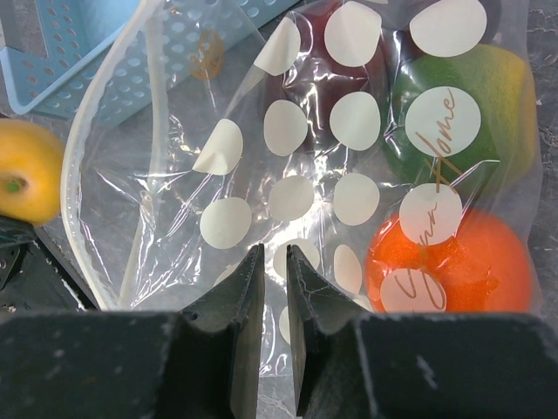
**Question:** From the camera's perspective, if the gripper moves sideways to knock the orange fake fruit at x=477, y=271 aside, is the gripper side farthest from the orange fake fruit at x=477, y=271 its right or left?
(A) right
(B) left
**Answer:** (B) left

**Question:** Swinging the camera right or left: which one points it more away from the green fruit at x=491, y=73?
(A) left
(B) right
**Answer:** (A) left

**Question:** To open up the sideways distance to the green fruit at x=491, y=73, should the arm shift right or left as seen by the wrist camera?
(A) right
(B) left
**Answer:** (B) left

